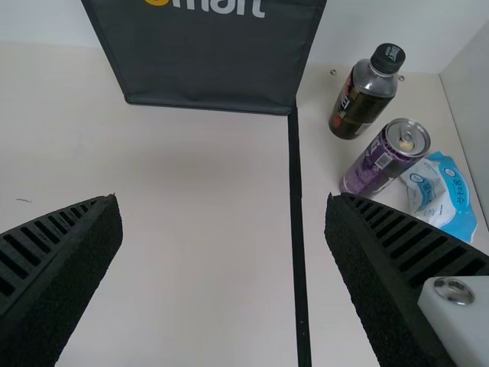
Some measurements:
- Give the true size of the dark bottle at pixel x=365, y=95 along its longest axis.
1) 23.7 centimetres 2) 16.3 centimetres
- 2
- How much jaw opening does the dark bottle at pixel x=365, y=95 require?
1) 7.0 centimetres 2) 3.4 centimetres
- 1
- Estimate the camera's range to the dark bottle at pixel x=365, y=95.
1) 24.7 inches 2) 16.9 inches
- 2
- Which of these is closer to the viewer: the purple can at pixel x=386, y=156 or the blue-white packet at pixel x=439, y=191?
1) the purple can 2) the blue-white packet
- 1
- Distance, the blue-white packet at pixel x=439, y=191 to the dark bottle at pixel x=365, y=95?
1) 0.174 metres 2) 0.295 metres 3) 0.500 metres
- 1
